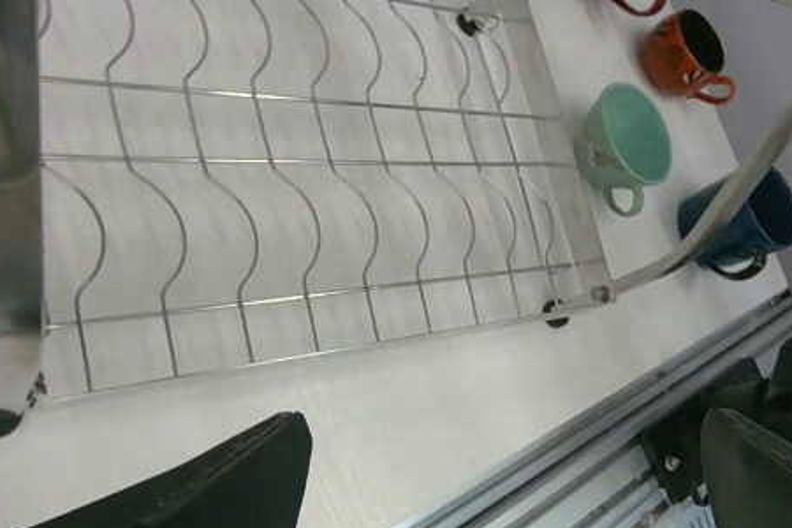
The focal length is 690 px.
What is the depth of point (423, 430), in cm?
46.4
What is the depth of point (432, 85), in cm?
54.2
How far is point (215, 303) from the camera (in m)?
0.400
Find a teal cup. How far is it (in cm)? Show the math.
Position in the image: (623, 152)
Opposite edges: (587, 119), (663, 179)
Apparent span = sqrt((663 - 587)^2 + (179 - 119)^2) = 97 px
Actual span ≈ 8.6 cm
Distance = focal length * actual span / apparent span = 690 * 8.6 / 97 = 61.2 cm
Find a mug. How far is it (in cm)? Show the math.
Position in the image: (683, 51)
Opposite edges: (669, 17), (696, 97)
Apparent span = sqrt((696 - 669)^2 + (97 - 17)^2) = 84 px
Actual span ≈ 8.7 cm
Distance = focal length * actual span / apparent span = 690 * 8.7 / 84 = 71.5 cm
